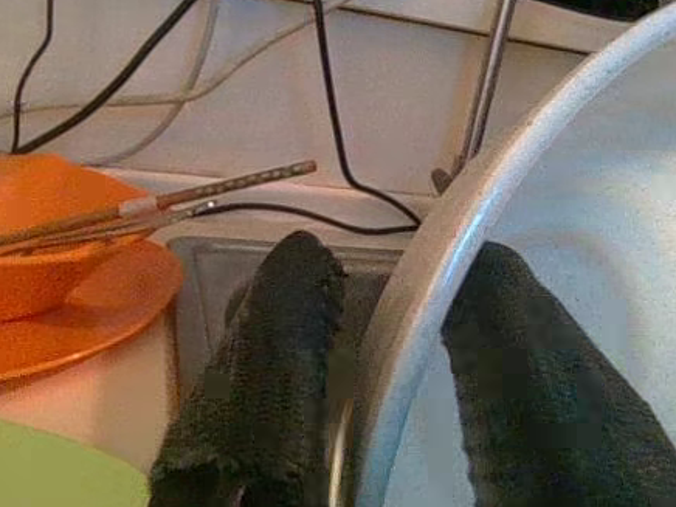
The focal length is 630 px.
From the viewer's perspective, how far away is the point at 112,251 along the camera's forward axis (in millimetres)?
318

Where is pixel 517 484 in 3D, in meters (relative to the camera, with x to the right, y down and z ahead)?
(0.018, 0.023, 0.064)

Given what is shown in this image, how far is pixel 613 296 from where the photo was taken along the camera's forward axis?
140 mm

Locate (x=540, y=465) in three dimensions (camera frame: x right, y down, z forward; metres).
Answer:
(0.020, 0.021, 0.062)

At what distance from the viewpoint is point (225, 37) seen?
1.617 feet

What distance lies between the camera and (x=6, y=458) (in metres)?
0.226

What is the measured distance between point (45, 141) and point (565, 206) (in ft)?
1.353

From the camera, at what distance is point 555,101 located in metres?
0.076

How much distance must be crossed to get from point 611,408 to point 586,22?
0.575 m

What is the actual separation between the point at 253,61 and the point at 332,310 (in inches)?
18.09

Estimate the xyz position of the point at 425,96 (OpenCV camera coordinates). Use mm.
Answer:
(80, -143, 566)

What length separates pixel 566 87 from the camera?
0.248 ft

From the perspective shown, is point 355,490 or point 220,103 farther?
point 220,103

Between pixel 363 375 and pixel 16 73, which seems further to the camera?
pixel 16 73

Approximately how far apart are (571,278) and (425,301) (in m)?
0.072

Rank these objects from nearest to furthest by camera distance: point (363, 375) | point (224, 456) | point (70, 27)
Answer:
point (224, 456), point (363, 375), point (70, 27)

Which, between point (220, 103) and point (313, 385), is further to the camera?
point (220, 103)

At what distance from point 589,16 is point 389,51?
0.612ft

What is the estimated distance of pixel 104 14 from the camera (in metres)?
0.460

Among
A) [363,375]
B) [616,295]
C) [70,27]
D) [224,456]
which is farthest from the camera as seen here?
[70,27]

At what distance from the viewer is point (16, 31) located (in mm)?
451

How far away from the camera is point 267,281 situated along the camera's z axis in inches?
3.39

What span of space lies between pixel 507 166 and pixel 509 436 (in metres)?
0.031
